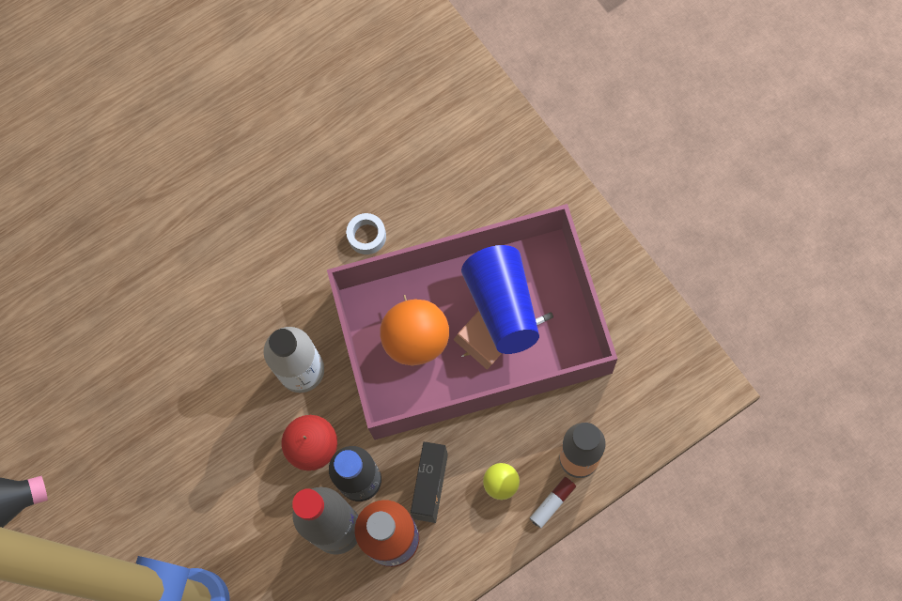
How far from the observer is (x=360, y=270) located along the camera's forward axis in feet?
5.023

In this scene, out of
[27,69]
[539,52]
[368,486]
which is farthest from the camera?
[539,52]

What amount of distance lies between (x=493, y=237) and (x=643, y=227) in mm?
1091

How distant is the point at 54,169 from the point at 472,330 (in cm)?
59.4

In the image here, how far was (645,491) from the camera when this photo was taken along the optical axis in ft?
7.968

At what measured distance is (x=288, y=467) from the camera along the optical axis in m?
1.520

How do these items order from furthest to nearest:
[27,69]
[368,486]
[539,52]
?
[539,52], [27,69], [368,486]

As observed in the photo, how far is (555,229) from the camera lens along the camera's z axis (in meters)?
1.584

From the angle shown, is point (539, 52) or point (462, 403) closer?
point (462, 403)

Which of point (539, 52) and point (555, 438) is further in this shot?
point (539, 52)

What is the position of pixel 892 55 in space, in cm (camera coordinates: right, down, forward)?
(93.2, -51.7, 266.6)

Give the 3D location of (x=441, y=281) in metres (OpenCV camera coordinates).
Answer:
(-0.012, -0.024, 1.576)

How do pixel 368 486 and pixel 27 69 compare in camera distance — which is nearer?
pixel 368 486

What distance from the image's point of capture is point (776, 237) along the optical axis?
2.563 metres

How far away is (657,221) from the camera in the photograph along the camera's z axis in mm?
2584

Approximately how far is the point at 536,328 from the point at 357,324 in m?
0.234

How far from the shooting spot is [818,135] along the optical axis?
262.2 cm

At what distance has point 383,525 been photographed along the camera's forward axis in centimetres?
135.8

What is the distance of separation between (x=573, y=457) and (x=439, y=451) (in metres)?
0.157

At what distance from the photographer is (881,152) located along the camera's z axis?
2.605 metres

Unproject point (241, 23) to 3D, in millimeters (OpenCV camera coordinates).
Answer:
(-281, -373, 1694)

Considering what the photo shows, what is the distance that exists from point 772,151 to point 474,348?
1330mm

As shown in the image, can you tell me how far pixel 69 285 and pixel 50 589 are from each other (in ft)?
1.818
